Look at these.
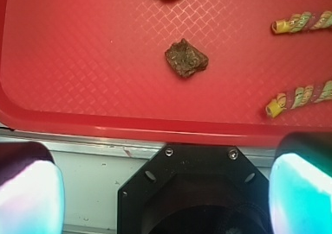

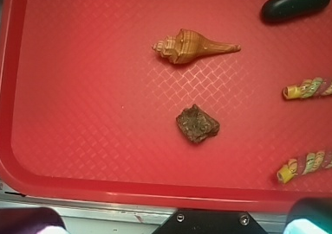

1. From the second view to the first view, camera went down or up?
down
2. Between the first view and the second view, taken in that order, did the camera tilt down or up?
up
